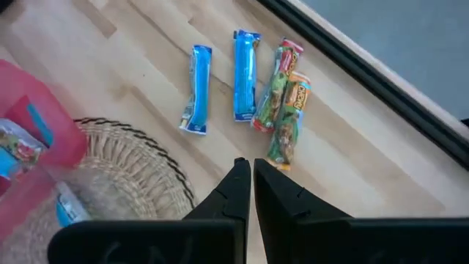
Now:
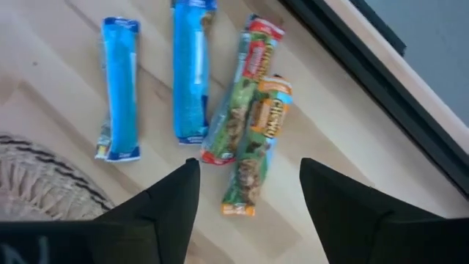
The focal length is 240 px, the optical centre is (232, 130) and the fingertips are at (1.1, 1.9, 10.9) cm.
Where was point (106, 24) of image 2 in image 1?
[194, 47]
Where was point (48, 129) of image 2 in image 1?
[145, 116]
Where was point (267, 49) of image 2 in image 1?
[293, 56]
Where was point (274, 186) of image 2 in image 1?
[303, 151]
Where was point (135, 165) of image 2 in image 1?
[202, 139]
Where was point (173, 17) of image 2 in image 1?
[234, 44]
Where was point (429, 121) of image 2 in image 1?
[406, 97]
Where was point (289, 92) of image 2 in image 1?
[309, 84]
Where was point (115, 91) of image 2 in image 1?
[198, 84]
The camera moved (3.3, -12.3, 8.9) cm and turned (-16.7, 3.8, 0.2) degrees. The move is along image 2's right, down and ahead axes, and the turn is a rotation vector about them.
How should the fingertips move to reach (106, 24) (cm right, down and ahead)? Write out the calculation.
Match in image 1: (194, 47)
Lens distortion: small
Corrected for the turn = (194, 47) rotated by (16.7, -3.8, -0.2) degrees = (169, -45)
Disparity in y = -45 - 24 = -69 px
Pixels from centre = -45 - 130 = -175 px
Depth = (focal length * move down - pixels from centre * move ahead) / disparity = (240 * (-12.3) - (-175) * 8.9) / (-69) = (-2952 - (-1557.5)) / (-69) = -1394.5 / (-69) = 20.2 cm
Right of the camera ~ -10.8 cm
Down from the camera ~ -9.0 cm
Offset = (right, down, depth) - fingertips = (-10.8, -9.0, 20.2) - (1.1, 1.9, 10.9) = (-11.9, -10.9, 9.3) cm
Would closing now pinch that exact spot? no
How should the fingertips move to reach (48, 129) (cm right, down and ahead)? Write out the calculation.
Match in image 1: (145, 116)
Lens distortion: small
Corrected for the turn = (145, 116) rotated by (16.7, -3.8, -0.2) degrees = (120, 41)
Disparity in y = 41 - 129 = -88 px
Pixels from centre = 41 - 130 = -89 px
Depth = (focal length * move down - pixels from centre * move ahead) / disparity = (240 * (-12.3) - (-89) * 8.9) / (-88) = (-2952 - (-792.1)) / (-88) = -2159.9 / (-88) = 24.5 cm
Right of the camera ~ -19.1 cm
Down from the camera ~ -0.1 cm
Offset = (right, down, depth) - fingertips = (-19.1, -0.1, 24.5) - (1.1, 1.9, 10.9) = (-20.2, -2.0, 13.6) cm
Would closing now pinch that exact spot? no
